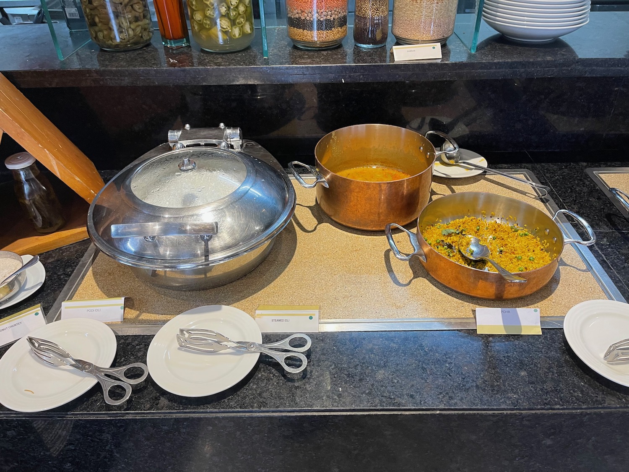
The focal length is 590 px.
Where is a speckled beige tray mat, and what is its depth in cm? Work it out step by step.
Pixel: (340, 274)
Opposite edges: (76, 293), (582, 262)
Size in pixels = √((582 − 76)² + (293 − 262)²) = 507 px
True size ≈ 95.3 cm
Distance from the camera = focal length × true size / size in pixels = 590 × 95.3 / 507 = 110.9 cm
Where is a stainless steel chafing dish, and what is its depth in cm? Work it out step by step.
Pixel: (193, 210)
Opposite edges: (91, 238), (291, 183)
Size in pixels = √((291 − 91)² + (238 − 183)²) = 207 px
True size ≈ 36.1 cm
Distance from the camera = focal length × true size / size in pixels = 590 × 36.1 / 207 = 102.9 cm
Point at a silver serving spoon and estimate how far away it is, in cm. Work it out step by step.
Pixel: (455, 160)
Opposite edges: (426, 136), (548, 194)
Size in pixels = √((548 − 426)² + (194 − 136)²) = 135 px
True size ≈ 31.9 cm
Distance from the camera = focal length × true size / size in pixels = 590 × 31.9 / 135 = 139.4 cm
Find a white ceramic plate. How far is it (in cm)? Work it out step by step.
Pixel: (202, 365)
Opposite edges: (152, 375), (258, 328)
Size in pixels = √((258 − 152)² + (375 − 328)²) = 116 px
True size ≈ 19.0 cm
Distance from the camera = focal length × true size / size in pixels = 590 × 19.0 / 116 = 96.6 cm
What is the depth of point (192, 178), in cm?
104.1
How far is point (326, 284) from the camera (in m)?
1.109
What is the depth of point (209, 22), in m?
1.144
